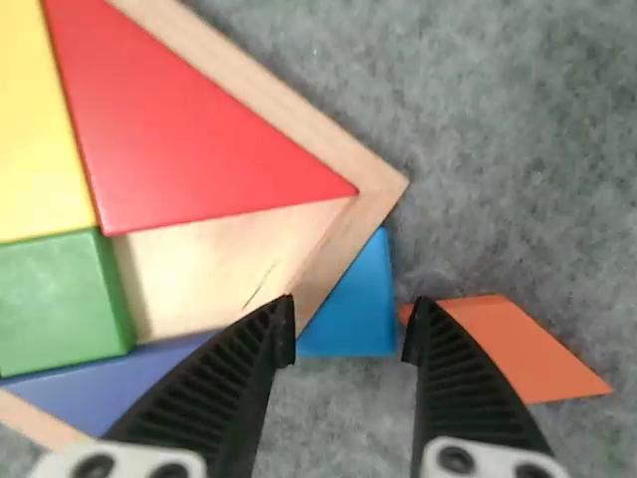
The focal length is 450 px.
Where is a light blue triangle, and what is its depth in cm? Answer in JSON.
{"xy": [353, 303], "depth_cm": 13.1}
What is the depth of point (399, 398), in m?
0.144
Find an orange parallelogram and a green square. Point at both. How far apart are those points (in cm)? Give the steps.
Orange parallelogram: pixel (507, 344), depth ≈ 13.5 cm
Green square: pixel (62, 301), depth ≈ 12.2 cm
Gap across the image ≈ 12.6 cm
Depth gap = 13.5 - 12.2 = 1.3 cm
Straight-line distance = √(gap across the image² + depth gap²) = √(12.6² + 1.3²) = 12.7 cm
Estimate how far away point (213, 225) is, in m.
0.128
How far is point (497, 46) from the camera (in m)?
0.129
